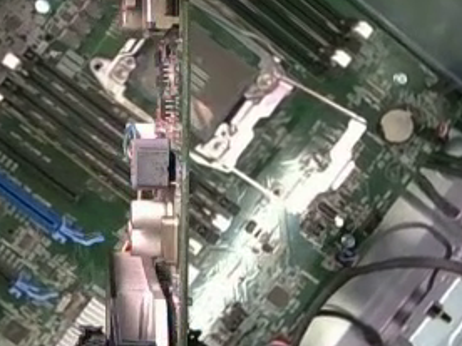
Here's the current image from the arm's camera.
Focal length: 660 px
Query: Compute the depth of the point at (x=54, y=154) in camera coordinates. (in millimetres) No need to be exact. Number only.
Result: 368
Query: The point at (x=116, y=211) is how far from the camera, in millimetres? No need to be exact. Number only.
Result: 380
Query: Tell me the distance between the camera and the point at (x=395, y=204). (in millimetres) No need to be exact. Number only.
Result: 423
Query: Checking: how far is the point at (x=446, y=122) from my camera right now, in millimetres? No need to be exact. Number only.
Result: 418
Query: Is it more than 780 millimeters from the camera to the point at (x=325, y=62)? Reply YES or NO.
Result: NO
